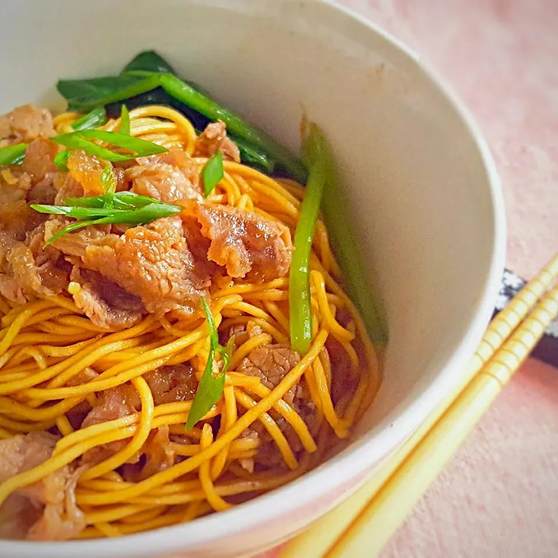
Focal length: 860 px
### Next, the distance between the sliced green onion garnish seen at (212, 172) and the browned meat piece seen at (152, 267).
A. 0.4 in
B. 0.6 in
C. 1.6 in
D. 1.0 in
C

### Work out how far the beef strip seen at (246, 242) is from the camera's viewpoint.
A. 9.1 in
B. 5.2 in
A

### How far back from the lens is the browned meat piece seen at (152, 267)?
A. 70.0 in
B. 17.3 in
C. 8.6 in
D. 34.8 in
C

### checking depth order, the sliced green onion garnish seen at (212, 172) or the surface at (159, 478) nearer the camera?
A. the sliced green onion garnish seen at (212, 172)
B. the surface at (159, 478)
B

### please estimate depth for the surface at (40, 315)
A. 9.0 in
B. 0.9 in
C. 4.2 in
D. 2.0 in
A

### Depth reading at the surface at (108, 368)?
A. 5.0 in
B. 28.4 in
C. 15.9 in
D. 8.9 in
D

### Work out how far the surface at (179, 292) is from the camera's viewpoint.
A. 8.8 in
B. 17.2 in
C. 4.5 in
A

